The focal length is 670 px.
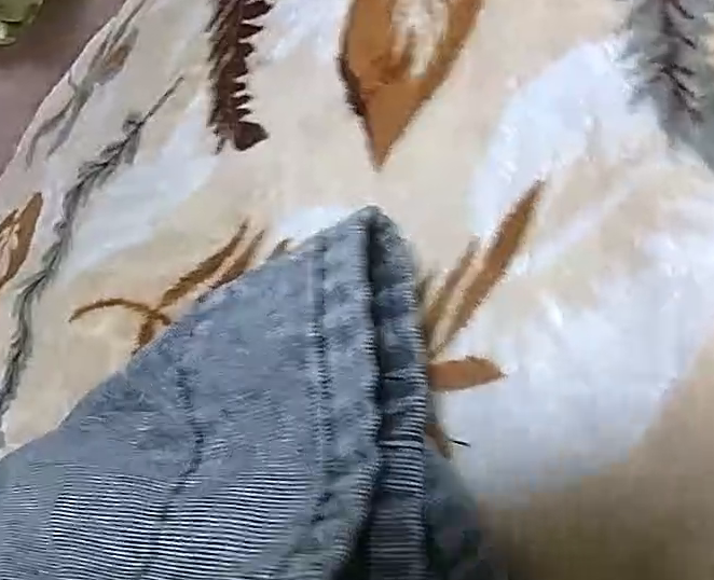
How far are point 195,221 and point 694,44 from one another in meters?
0.197

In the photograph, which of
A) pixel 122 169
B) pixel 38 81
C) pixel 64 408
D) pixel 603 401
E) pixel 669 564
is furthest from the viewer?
pixel 38 81

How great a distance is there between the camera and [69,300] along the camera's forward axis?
313mm

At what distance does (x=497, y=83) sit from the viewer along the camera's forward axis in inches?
7.91

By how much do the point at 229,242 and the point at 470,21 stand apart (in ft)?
0.395

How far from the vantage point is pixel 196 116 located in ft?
1.040

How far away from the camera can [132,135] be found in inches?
14.24

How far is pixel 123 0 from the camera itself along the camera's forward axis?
535 millimetres

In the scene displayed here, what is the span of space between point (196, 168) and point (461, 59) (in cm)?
13.1

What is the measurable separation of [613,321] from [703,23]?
0.101m

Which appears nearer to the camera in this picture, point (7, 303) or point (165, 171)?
point (165, 171)

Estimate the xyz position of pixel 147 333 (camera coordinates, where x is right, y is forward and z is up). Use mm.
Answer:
(-81, 250, -15)

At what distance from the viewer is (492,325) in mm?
161

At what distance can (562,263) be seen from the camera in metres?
0.158

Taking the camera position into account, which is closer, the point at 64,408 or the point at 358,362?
the point at 358,362

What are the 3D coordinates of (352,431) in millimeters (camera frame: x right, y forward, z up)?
(-1, 147, -32)

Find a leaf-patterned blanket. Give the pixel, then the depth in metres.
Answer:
(664, 167), 0.153 metres

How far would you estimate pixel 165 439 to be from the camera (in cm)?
18.3
